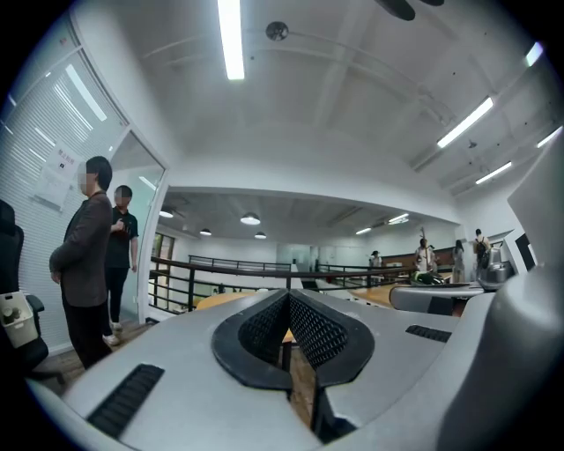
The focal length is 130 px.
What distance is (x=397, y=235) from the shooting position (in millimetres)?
5365

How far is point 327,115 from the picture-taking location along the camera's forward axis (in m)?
2.089

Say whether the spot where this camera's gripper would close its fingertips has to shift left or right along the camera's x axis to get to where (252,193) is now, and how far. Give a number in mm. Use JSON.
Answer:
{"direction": "left", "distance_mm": 513}

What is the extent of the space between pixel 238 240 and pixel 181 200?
3332 mm

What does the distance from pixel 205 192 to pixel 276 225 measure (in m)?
5.035

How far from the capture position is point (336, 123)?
221.2cm

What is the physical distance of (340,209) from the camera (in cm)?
535.9

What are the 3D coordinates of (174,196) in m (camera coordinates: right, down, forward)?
(-4.337, -1.085, 4.259)

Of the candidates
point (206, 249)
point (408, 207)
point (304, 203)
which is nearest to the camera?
point (408, 207)

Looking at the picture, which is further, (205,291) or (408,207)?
(205,291)

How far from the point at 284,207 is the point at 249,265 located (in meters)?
3.470

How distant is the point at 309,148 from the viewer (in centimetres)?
223.2

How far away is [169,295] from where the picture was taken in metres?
4.776

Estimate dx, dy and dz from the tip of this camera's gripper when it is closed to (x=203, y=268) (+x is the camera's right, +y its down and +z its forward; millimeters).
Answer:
(-1105, 530, 1459)

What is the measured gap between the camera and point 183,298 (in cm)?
538.9

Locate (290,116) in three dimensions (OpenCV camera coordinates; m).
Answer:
(0.095, -2.095, 2.169)

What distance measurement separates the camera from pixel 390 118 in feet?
5.914

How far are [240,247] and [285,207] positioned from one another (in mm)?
3260

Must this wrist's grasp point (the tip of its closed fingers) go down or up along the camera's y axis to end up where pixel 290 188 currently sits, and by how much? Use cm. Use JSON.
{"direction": "up", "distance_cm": 60.2}

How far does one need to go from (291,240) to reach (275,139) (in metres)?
5.265

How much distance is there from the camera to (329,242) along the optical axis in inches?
278.56

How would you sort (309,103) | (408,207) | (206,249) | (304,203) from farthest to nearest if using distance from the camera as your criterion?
(206,249) > (304,203) > (408,207) > (309,103)

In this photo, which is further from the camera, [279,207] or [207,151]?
[279,207]

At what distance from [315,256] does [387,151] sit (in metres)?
6.106

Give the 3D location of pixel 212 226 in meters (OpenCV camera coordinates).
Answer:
(-3.737, 0.113, 6.372)

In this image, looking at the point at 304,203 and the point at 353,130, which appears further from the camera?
the point at 304,203

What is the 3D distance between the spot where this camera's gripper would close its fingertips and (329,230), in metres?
7.521
